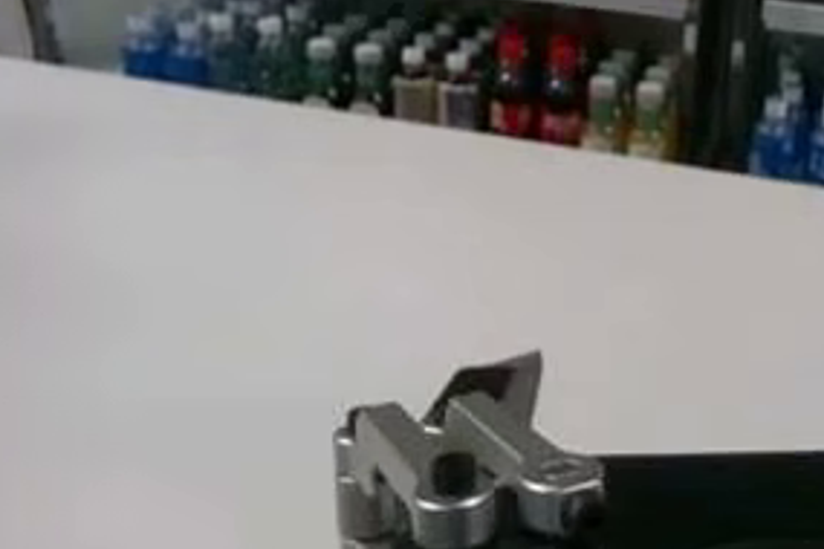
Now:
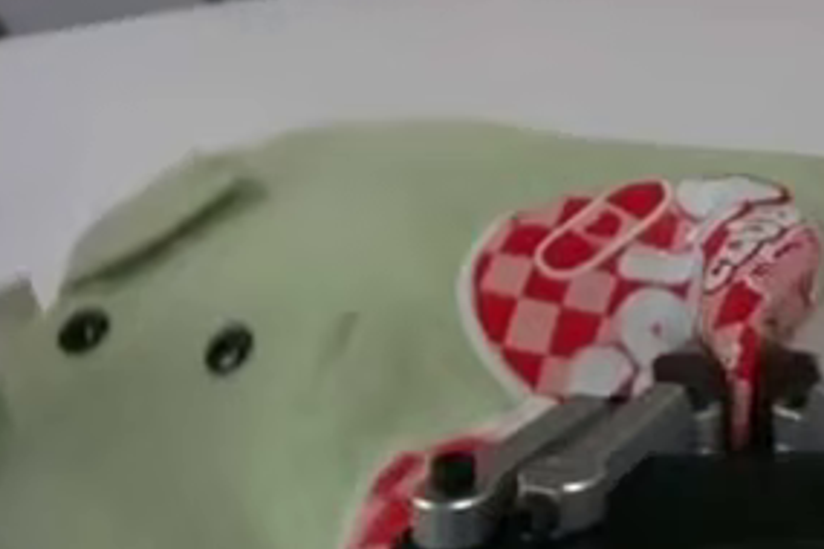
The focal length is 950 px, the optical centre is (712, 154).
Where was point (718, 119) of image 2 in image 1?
[470, 327]
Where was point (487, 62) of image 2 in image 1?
[301, 215]
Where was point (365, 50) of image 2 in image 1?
[196, 168]
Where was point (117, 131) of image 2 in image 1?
out of view
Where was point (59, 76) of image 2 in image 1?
out of view
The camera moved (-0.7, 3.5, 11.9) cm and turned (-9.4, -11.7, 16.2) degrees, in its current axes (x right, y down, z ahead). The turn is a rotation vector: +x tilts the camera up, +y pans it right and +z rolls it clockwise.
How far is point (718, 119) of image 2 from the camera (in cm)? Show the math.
Same point in image 1: (470, 327)
Lens distortion: small
Corrected for the turn = (470, 327) rotated by (9.4, 11.7, -16.2) degrees = (703, 199)
Parallax in y = 199 - 119 = 80 px
Pixels from centre = 199 - 154 = 45 px
Depth = (focal length × move down - pixels from centre × move ahead) / parallax = (950 × 3.5 - 45 × 11.9) / 80 = (3325 - 535.5) / 80 = 2789.5 / 80 = 34.9 cm
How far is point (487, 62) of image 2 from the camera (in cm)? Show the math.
Same point in image 1: (301, 215)
Lens distortion: small
Corrected for the turn = (301, 215) rotated by (9.4, 11.7, -16.2) degrees = (524, 140)
Parallax in y = 140 - 62 = 78 px
Pixels from centre = 140 - 154 = -14 px
Depth = (focal length × move down - pixels from centre × move ahead) / parallax = (950 × 3.5 - (-14) × 11.9) / 78 = (3325 - (-166.6)) / 78 = 3491.6 / 78 = 44.8 cm
